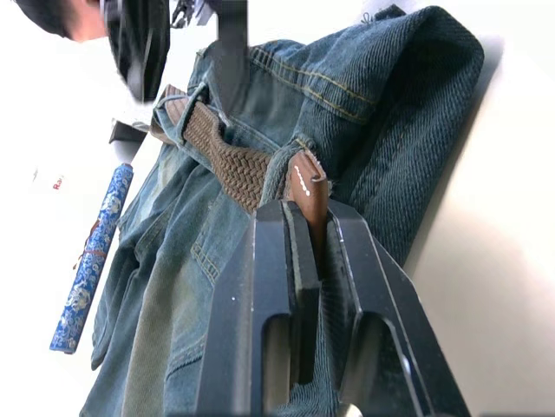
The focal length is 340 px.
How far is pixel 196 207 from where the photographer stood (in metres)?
0.288

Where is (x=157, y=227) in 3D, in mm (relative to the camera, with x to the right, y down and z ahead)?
(-120, 21, 351)

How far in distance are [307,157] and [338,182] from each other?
0.177 ft

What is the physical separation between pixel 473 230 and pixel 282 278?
0.232 feet

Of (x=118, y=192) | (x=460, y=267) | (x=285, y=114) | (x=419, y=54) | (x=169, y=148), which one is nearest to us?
(x=460, y=267)

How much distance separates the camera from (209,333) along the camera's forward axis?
58 mm

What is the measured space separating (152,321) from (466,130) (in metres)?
0.251

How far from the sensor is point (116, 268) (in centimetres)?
36.3

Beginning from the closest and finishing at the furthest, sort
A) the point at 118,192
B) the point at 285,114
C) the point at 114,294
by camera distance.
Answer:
the point at 285,114 < the point at 114,294 < the point at 118,192

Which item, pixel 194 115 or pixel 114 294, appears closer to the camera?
pixel 194 115

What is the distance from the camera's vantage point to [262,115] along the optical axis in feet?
0.702

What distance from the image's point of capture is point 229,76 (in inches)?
7.23

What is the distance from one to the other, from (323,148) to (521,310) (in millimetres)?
87

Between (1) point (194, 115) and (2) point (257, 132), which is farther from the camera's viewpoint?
(1) point (194, 115)

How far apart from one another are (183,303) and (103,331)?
20.1 cm

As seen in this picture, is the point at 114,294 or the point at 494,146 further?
the point at 114,294

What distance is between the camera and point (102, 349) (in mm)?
359

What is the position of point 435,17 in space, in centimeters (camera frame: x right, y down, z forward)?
(5.7, -6.6, 11.7)

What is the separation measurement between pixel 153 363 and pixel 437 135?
0.783 ft

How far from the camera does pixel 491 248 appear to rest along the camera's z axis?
0.314 ft

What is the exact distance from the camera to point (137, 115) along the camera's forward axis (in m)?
0.879

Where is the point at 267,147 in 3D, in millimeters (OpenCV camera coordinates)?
(-4, -35, 202)

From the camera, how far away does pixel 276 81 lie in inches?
7.92
